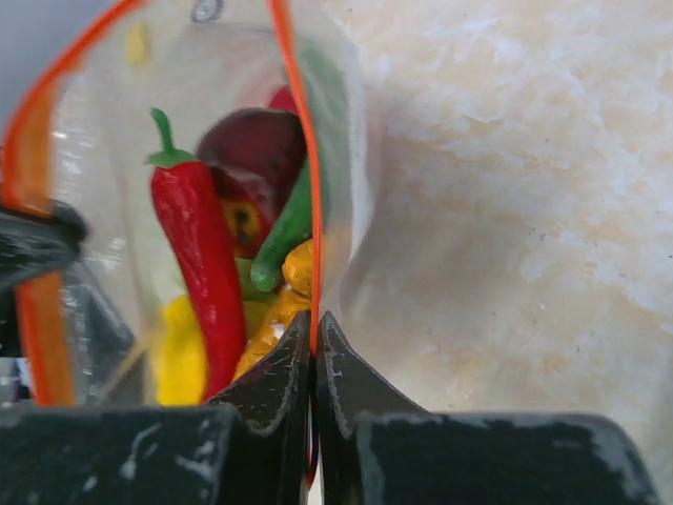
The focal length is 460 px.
Tell me the distance from the camera to the spot at x=183, y=438. Measure in cm. -> 3.1cm
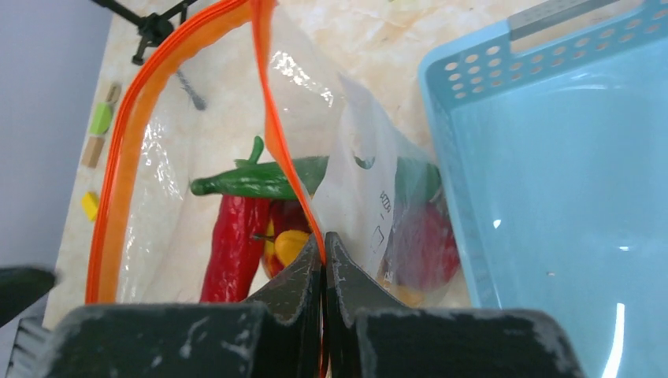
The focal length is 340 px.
Tell me the distance from the camera to the spot at x=594, y=183. Measure in cm. -> 25.7cm
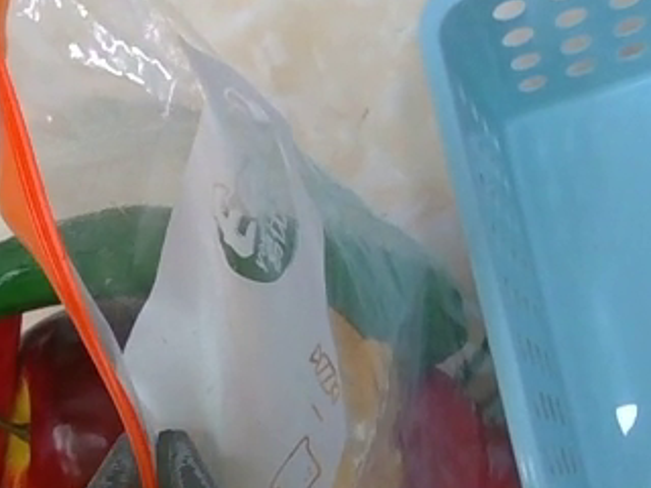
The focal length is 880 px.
Tell me the distance from the camera to the spot at x=143, y=263. Measure in cm. -> 15.8cm
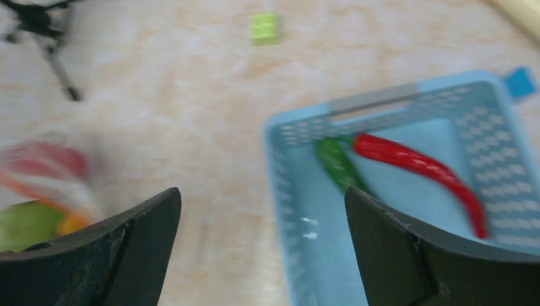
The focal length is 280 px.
Tell me the distance from the camera to the spot at x=48, y=69. Measure in cm. -> 43.5cm
